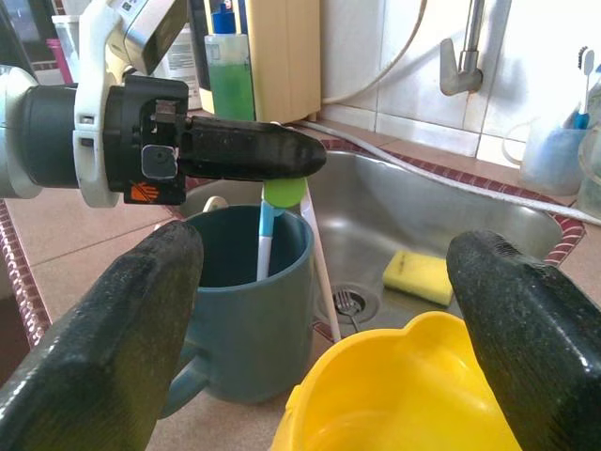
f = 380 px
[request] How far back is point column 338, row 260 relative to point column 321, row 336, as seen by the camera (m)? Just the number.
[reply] 0.360
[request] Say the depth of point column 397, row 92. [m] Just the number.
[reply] 0.629
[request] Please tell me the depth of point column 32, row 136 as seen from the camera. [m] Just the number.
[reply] 0.158
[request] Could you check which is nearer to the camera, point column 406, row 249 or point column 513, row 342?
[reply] point column 513, row 342
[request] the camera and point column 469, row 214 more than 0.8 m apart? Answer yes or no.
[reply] No
